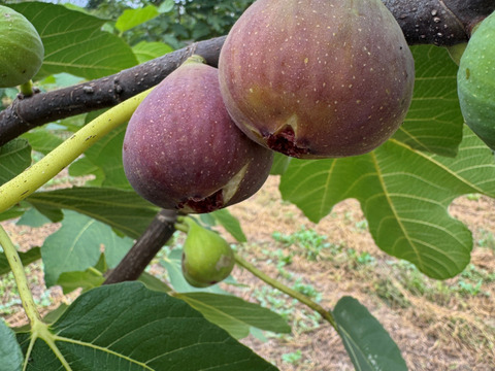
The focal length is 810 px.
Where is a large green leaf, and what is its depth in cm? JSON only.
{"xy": [100, 206], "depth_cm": 38.7}
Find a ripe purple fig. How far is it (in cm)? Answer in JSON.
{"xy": [191, 146], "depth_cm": 23.2}
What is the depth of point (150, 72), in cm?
27.0
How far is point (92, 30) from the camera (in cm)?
38.7
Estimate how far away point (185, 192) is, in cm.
24.0
